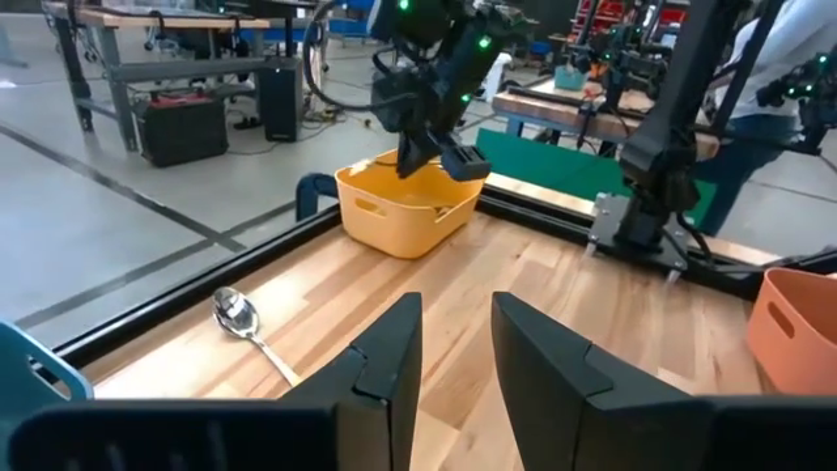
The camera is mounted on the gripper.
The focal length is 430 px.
| the spoon horizontal offset from tool tip | 181 millimetres to the left |
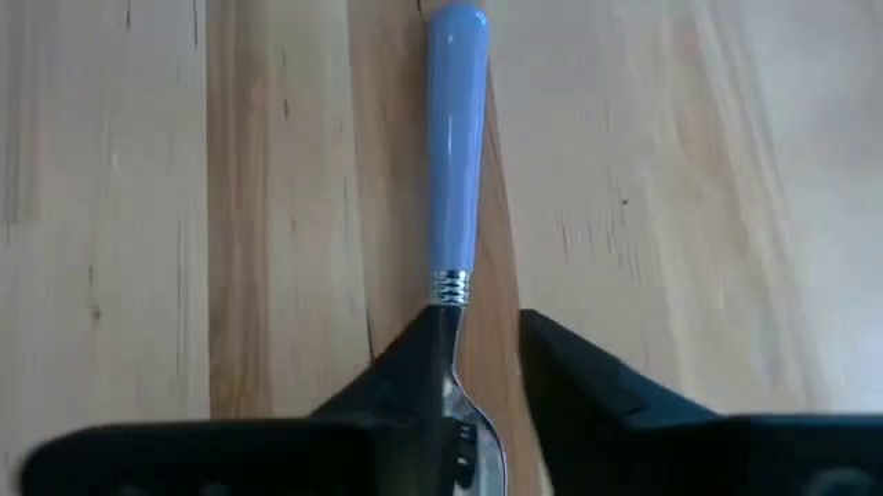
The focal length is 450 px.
| the lavender-handled utensil horizontal offset from tool tip | 8 millimetres to the left |
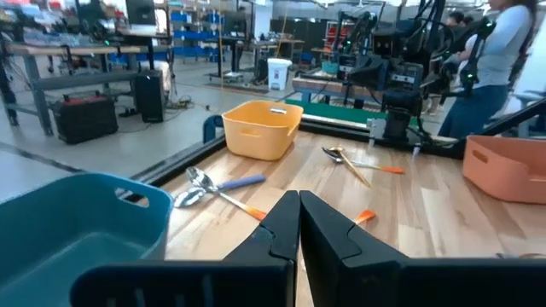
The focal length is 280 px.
| the lavender handle horizontal offset from tool tip | 76 millimetres to the left |
